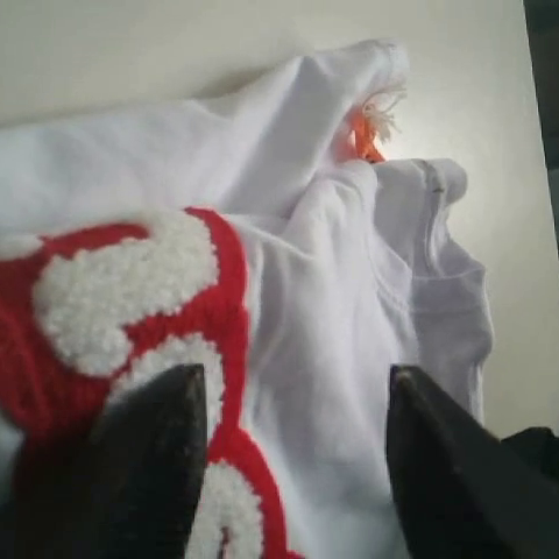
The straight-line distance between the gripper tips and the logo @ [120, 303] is 4.4 cm.
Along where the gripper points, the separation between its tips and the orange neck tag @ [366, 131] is 15.1 cm.
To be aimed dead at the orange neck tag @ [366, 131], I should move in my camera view up.
